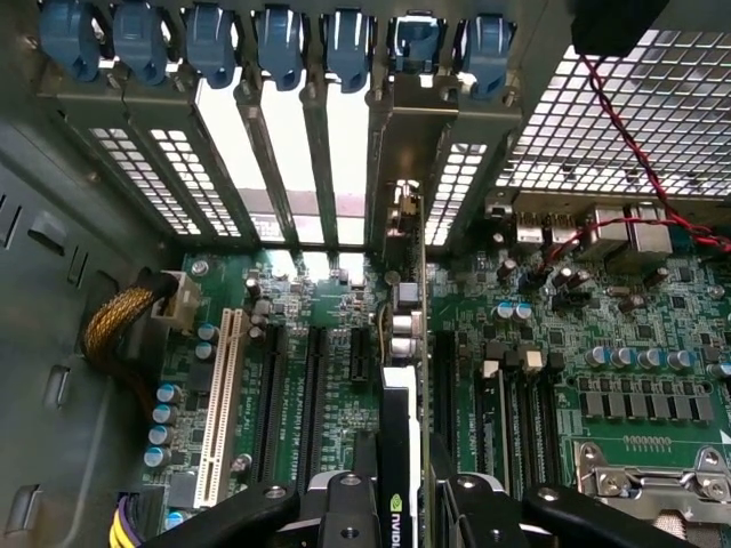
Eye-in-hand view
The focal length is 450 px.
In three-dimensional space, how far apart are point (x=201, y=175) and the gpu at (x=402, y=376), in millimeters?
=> approximately 109 mm
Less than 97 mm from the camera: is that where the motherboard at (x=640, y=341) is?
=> no
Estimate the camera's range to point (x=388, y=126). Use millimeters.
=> approximately 143 mm
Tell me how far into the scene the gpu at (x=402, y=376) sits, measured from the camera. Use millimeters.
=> approximately 139 mm
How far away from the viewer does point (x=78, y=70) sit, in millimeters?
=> approximately 132 mm
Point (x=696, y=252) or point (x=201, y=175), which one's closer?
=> point (x=201, y=175)
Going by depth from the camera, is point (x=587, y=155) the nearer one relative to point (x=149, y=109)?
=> no
